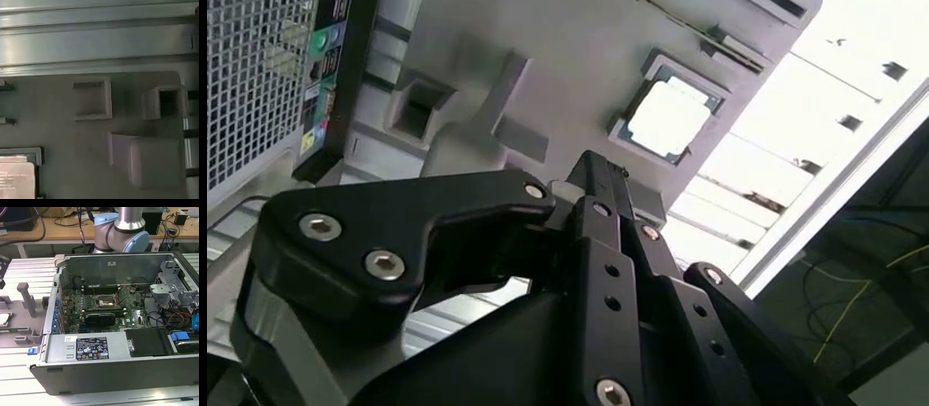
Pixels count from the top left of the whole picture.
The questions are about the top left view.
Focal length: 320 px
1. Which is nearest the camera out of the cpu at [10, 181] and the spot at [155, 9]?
the cpu at [10, 181]
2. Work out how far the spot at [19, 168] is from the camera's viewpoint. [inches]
approx. 11.6 inches
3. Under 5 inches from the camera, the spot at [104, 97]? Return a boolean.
false
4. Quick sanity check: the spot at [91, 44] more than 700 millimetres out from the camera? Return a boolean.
false
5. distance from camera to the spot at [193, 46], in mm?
approx. 343 millimetres
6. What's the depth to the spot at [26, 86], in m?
approx. 0.315 metres
